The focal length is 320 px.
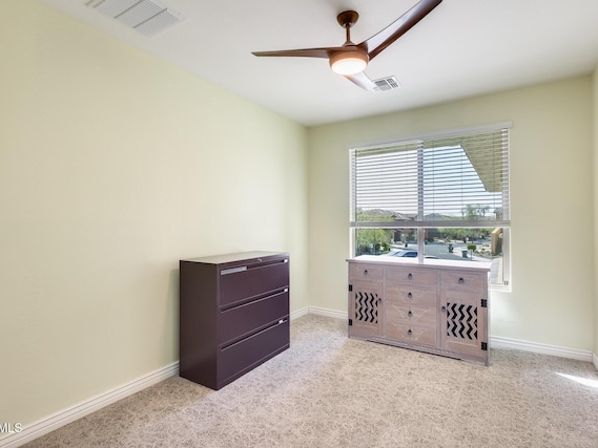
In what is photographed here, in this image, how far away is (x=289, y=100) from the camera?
354cm

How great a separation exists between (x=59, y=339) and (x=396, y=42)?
10.1ft

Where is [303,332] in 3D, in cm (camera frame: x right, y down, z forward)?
(4, 126, 376)

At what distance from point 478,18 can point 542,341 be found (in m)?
2.94

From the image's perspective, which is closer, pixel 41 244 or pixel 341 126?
pixel 41 244

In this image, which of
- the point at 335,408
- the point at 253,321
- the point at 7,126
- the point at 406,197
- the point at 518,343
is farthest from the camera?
the point at 406,197

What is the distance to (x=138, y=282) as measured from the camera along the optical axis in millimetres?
2398

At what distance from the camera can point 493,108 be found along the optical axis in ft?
11.2

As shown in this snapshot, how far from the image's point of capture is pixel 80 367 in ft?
6.72

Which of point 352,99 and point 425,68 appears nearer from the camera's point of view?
point 425,68

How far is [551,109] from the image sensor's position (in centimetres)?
318

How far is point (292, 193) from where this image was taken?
429 centimetres

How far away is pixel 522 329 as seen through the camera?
3.31 metres

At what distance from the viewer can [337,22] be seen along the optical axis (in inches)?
84.2

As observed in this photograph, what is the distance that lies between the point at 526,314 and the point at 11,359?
13.7 ft

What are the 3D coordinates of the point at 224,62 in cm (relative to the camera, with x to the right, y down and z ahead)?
(-63, -135, 266)

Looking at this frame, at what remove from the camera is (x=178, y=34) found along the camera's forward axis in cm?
224

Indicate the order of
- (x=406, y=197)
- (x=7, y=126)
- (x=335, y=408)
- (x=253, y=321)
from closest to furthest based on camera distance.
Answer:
(x=7, y=126), (x=335, y=408), (x=253, y=321), (x=406, y=197)

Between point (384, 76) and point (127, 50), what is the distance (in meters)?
2.15

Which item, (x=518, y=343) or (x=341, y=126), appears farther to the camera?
(x=341, y=126)

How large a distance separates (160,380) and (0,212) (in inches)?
65.2

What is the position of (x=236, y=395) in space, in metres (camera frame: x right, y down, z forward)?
(-0.46, 1.26, 2.35)

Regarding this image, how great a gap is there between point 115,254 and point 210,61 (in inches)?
67.7
